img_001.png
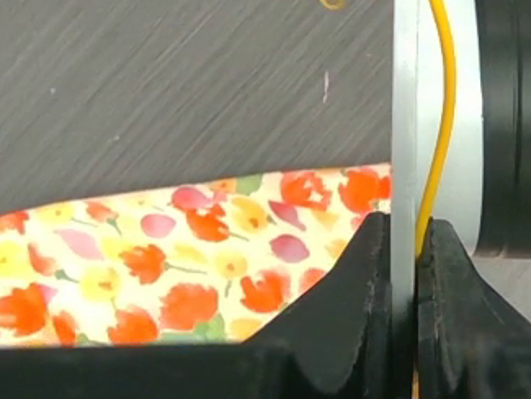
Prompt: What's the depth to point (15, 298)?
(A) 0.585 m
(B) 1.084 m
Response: A

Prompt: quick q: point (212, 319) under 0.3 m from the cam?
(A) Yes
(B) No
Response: B

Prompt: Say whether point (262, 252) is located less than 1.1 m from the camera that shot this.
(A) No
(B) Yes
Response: B

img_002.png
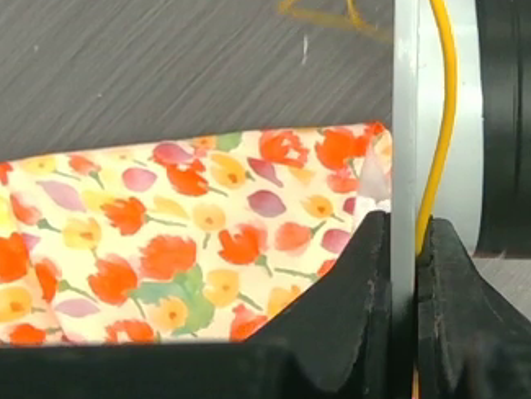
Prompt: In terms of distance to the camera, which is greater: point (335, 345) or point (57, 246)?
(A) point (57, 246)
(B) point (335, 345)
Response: A

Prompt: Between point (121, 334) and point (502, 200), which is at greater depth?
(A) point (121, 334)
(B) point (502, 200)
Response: A

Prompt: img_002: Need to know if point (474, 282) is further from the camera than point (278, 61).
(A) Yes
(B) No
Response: B

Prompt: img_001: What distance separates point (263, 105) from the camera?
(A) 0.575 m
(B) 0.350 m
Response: A

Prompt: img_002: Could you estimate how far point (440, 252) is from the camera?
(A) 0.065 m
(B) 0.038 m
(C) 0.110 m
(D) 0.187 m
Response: C

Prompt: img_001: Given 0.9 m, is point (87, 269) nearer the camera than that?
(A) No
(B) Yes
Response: B

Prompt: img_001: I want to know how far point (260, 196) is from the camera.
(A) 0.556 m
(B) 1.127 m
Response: A

